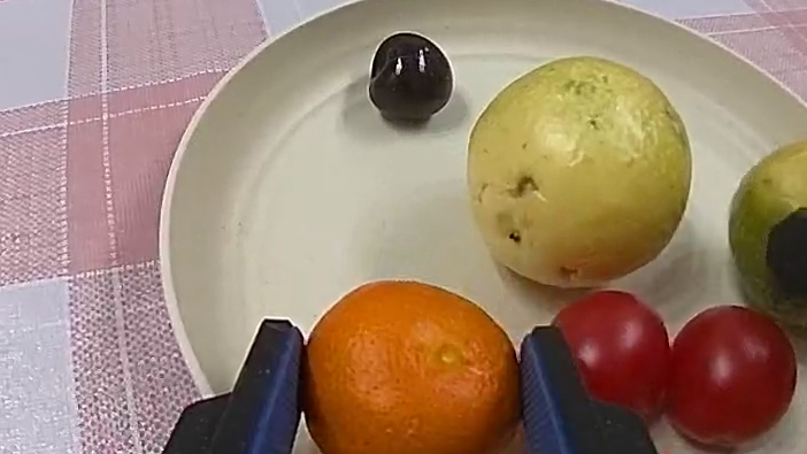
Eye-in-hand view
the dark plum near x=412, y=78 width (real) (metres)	0.026
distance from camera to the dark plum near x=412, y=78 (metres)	0.201
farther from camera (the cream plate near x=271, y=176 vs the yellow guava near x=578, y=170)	cream plate
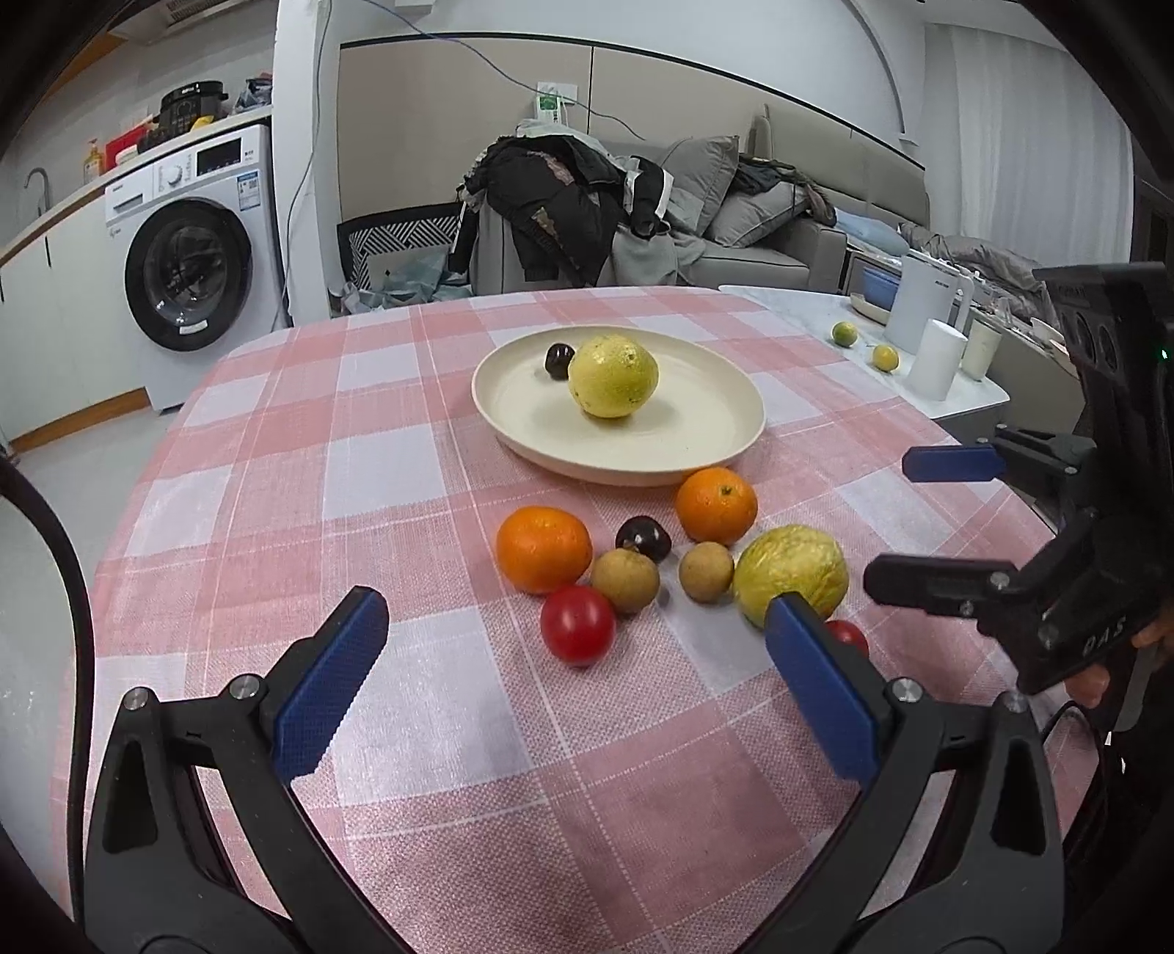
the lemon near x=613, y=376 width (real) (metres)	0.056
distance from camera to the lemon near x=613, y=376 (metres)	0.273
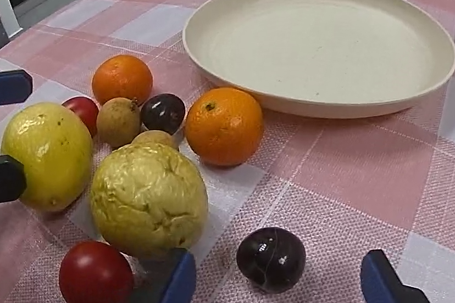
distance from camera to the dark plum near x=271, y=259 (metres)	0.117
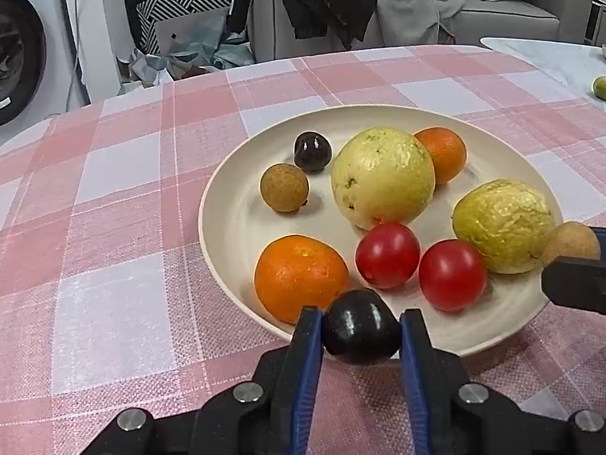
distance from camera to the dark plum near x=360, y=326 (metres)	0.111
